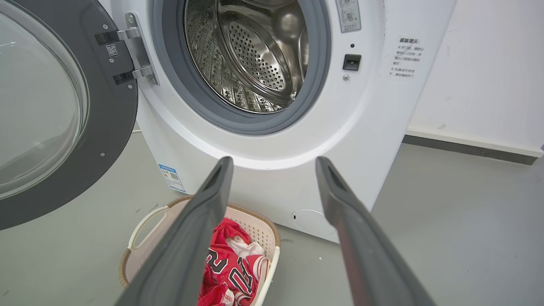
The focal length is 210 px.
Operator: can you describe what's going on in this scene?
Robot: a white front-loading washing machine stands on a grey floor with its round door swung open. a basket with red clothing in it sits in front of the machine, and two dark gripper fingers reach in from the bottom of the view.
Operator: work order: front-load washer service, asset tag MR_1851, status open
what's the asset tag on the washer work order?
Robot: the asset tag is MR_1851.
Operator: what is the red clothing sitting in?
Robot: a laundry basket
Operator: Estimate the distance from the camera to the grey-blue gasket @ (238,123). Measure in m. Format: JSON
Robot: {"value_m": 0.454}
Operator: Pick the nearer of the point at (343,208) and the point at (256,170). Format: JSON
Robot: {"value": "point at (343,208)"}
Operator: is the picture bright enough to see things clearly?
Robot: yes, it's evenly lit and bright, and most things are easy to make out.
Operator: Please report the distance between the lens and the drum @ (255,55). Measure in m. Format: JSON
Robot: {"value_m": 0.744}
